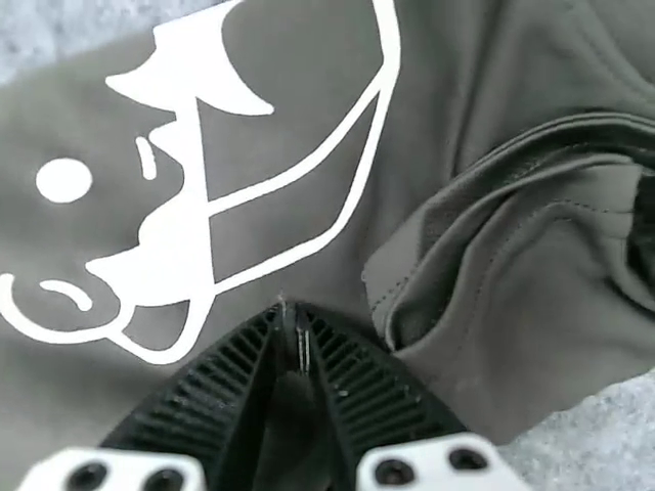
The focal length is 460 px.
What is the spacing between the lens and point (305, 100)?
0.122 meters

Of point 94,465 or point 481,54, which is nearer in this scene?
point 94,465

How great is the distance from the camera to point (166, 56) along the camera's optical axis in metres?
0.119

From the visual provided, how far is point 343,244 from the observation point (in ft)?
0.414

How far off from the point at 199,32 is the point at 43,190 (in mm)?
57

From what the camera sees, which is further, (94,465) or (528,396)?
(528,396)

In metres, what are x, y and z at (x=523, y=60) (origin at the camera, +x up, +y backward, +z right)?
(0.046, -0.120, 0.054)

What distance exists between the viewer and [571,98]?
12.1cm

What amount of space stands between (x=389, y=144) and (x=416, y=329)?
50 millimetres

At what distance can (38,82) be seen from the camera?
0.118 m

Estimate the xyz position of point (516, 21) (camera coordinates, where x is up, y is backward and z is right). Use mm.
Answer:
(56, -119, 51)

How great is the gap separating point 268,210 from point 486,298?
0.064 metres

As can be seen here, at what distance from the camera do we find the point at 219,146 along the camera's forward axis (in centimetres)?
12.2

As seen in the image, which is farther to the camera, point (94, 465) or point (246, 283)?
point (246, 283)

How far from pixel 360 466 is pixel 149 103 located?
0.321ft

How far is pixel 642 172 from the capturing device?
0.114m

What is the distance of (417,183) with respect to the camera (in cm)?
12.6

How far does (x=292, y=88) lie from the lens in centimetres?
12.2

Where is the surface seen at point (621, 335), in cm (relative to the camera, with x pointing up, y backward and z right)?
(-2.5, -12.6, 8.3)

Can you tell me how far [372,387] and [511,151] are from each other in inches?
2.67

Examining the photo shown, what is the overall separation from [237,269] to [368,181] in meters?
0.043
